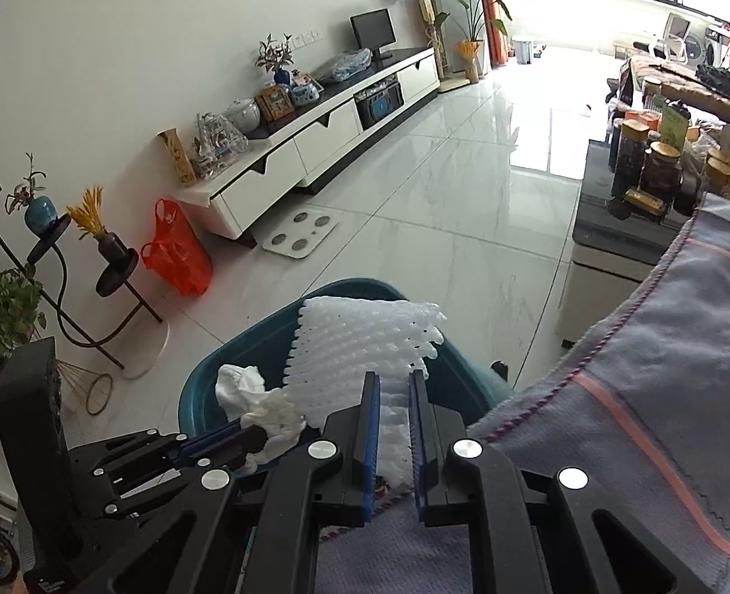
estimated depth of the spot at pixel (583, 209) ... 641 millimetres.
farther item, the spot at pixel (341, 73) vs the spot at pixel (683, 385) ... The spot at pixel (341, 73).
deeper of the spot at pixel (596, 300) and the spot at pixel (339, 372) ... The spot at pixel (596, 300).
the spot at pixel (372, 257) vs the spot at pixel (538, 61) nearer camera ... The spot at pixel (372, 257).
